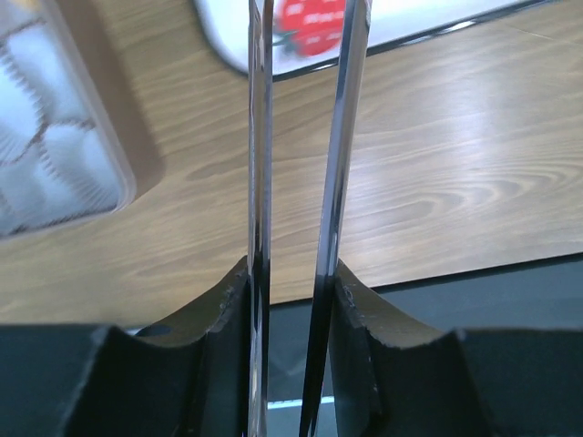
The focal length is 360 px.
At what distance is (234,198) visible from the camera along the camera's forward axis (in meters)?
0.292

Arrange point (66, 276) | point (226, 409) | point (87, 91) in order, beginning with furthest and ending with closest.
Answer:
point (66, 276) → point (87, 91) → point (226, 409)

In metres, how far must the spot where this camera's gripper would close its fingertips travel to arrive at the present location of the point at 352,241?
0.158

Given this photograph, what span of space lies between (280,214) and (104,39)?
17.4 cm

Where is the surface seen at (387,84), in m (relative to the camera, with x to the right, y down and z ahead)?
(0.065, -0.095, 0.247)

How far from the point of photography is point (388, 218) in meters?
0.288

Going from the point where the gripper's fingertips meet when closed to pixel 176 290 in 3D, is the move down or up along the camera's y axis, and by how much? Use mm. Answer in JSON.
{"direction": "down", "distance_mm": 48}

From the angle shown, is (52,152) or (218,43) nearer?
(218,43)

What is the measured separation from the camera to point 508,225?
282mm

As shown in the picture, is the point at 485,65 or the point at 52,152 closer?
the point at 485,65

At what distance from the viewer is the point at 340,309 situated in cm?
10.5

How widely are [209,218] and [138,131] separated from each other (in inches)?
3.46

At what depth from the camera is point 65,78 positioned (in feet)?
0.825

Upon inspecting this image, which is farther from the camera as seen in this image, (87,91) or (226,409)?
(87,91)

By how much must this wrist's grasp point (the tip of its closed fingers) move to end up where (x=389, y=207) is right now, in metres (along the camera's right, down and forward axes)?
(0.078, -0.029, 0.135)

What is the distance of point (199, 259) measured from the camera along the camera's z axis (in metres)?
0.320

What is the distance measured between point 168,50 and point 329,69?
0.115 meters

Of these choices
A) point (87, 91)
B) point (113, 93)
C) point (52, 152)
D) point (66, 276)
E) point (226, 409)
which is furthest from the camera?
point (66, 276)

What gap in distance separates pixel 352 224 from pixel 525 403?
26.5 cm

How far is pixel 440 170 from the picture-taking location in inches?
10.58

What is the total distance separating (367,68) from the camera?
0.800 ft

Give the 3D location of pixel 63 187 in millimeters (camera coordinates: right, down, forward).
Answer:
(-175, -26, 267)

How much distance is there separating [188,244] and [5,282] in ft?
0.668

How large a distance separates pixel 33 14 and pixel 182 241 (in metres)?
0.189

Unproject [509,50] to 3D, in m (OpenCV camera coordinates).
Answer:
(0.142, -0.112, 0.232)

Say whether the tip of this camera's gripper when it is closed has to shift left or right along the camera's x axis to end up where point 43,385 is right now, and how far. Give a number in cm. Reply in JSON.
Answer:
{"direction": "left", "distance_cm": 2.0}

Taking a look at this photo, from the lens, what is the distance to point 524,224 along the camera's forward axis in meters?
0.280
